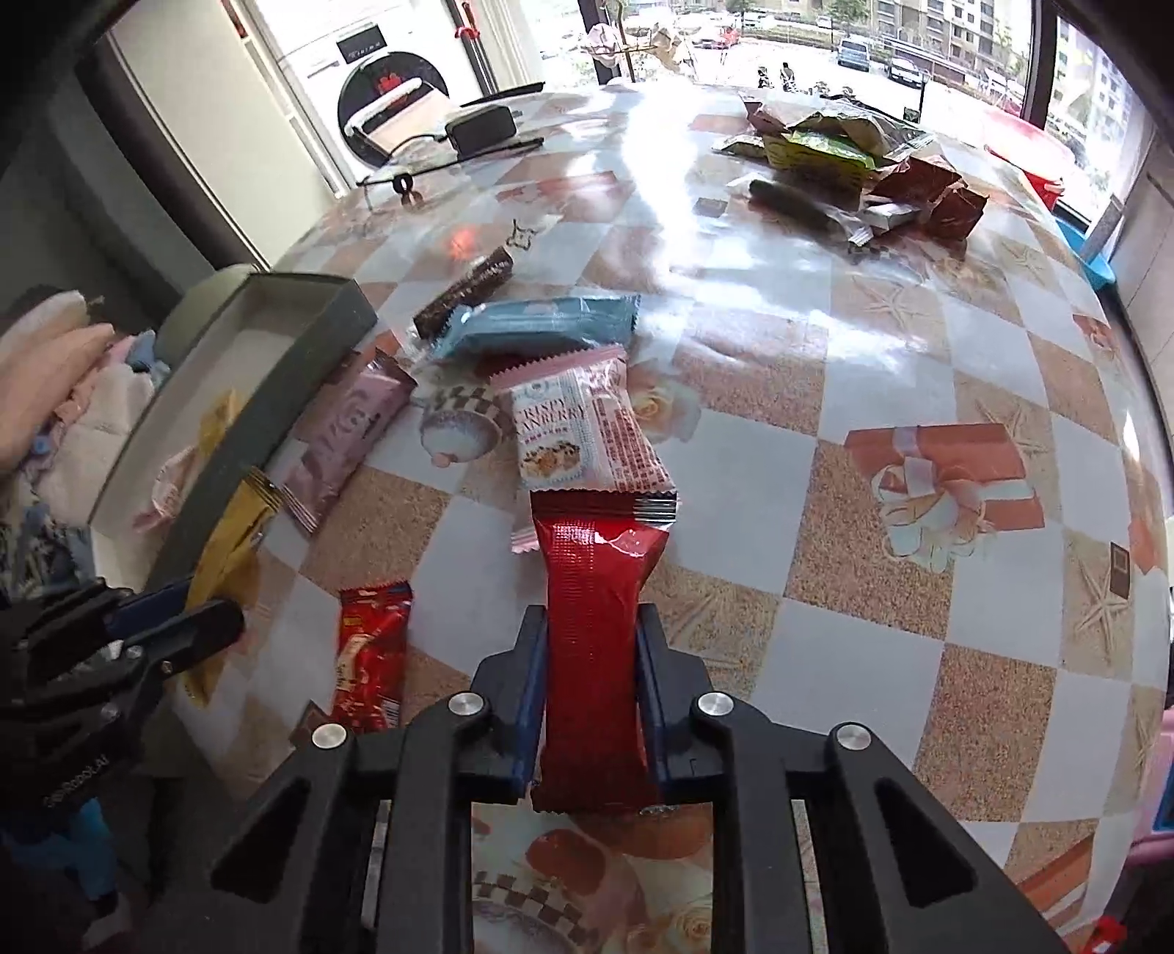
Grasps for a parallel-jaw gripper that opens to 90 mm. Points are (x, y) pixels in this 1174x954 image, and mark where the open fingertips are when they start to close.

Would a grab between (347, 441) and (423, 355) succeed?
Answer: No

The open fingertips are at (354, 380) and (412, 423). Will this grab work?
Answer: Yes

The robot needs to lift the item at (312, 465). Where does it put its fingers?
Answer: [[324, 409], [398, 456]]

